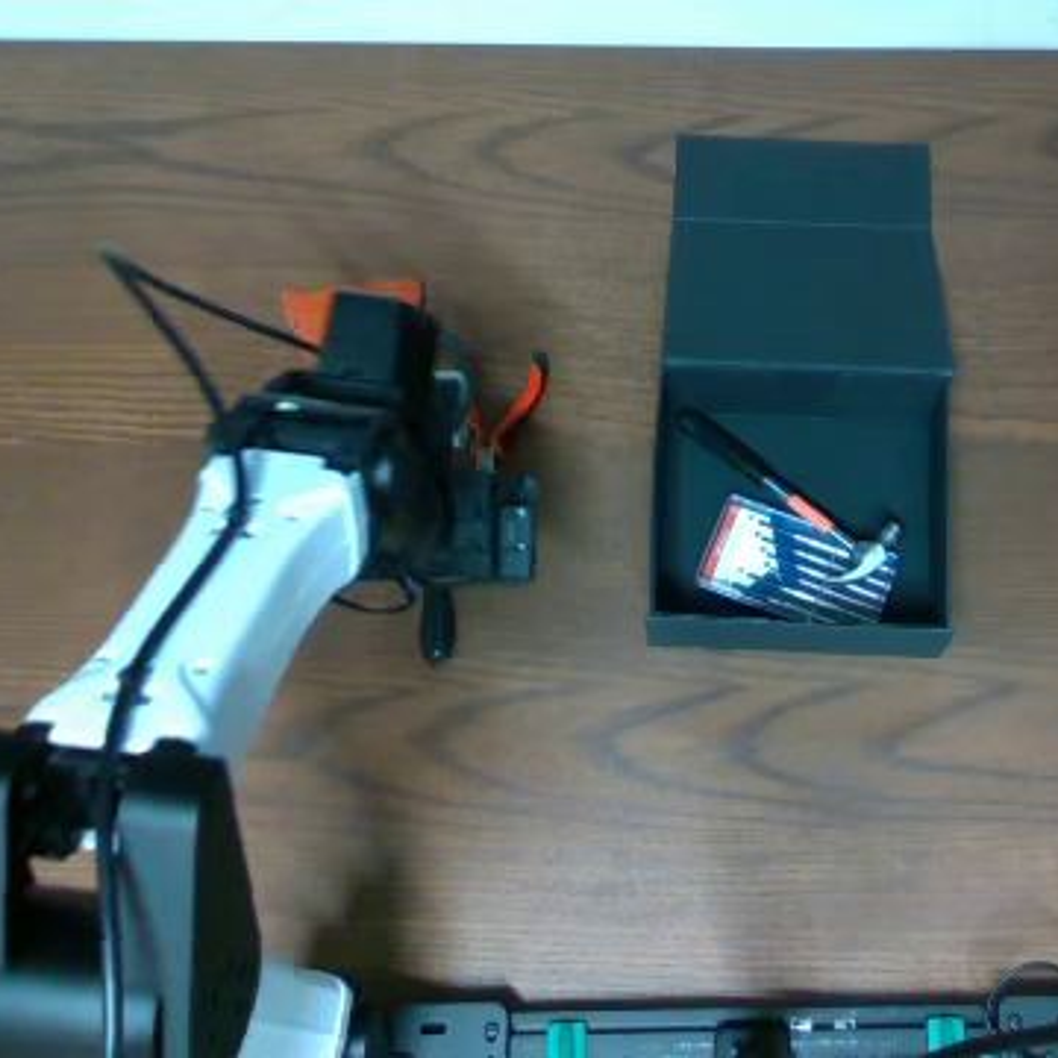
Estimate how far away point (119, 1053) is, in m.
0.436
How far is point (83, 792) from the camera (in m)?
0.454
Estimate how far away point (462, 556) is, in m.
0.775
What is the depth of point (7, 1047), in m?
0.439
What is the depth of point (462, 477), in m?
0.784
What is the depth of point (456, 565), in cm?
77.4
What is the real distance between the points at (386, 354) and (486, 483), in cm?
13.1
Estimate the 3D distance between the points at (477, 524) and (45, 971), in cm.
37.8
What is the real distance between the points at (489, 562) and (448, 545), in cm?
2.7
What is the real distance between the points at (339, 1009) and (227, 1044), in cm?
21.0
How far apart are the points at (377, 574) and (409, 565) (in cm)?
2.8
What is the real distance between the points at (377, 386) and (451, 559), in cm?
14.0
